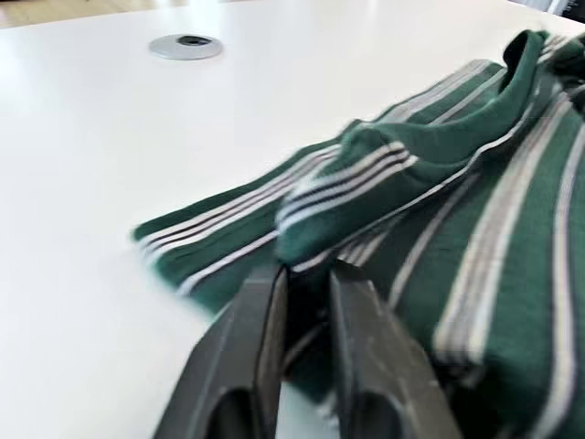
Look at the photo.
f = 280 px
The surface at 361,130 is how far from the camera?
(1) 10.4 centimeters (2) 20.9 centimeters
1
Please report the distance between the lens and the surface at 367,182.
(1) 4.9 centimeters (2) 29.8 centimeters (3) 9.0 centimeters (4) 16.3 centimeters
3
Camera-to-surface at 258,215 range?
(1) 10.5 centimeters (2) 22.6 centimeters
1
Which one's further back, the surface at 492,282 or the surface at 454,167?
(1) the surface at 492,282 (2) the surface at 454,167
2
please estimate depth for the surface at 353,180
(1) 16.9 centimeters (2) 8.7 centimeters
2
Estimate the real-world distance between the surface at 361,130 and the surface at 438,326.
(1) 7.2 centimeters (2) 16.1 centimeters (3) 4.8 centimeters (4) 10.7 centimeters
1
